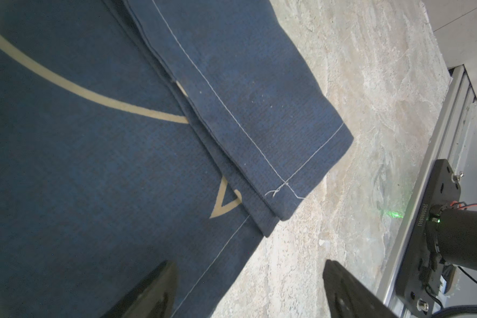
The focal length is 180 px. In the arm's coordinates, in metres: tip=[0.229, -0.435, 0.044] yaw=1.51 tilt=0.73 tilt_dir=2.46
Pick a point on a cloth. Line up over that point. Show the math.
Cloth: at (141, 174)
Where the gripper would land: (236, 245)
Error right in the picture ≈ -0.056 m
Error up in the picture ≈ 0.043 m
Picture right, in the arm's axes = (cos(yaw), sin(yaw)) = (cos(1.51), sin(1.51)) = (0.061, 0.998)
Picture up, in the arm's axes = (-sin(yaw), cos(yaw)) = (-0.998, 0.061)
Move = error right × picture right + error up × picture up = -0.056 × (0.061, 0.998) + 0.043 × (-0.998, 0.061) = (-0.046, -0.053) m
Target = tip + move = (0.229, -0.435) + (-0.046, -0.053) = (0.183, -0.488) m
Distance to move = √((-0.046)² + (-0.053)²) = 0.070 m
Already lined up (within 0.02 m)? 0.070 ≥ 0.02, so no
